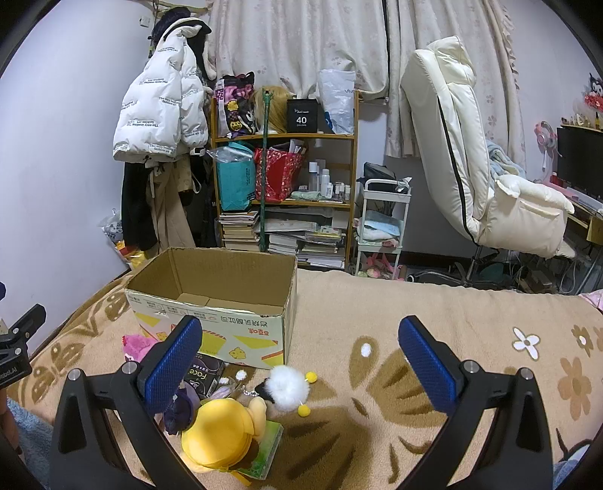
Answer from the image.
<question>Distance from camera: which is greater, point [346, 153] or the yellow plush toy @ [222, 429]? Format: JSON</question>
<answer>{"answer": "point [346, 153]"}</answer>
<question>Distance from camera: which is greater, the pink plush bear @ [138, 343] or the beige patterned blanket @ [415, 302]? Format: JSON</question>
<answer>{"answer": "beige patterned blanket"}</answer>
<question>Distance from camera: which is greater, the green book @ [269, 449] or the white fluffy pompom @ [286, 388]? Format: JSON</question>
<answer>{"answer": "white fluffy pompom"}</answer>
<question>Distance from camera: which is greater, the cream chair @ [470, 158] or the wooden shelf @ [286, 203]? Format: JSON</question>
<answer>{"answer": "wooden shelf"}</answer>
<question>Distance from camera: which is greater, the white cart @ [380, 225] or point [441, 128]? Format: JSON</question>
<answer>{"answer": "white cart @ [380, 225]"}</answer>
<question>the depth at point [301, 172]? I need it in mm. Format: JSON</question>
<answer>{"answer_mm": 1177}</answer>
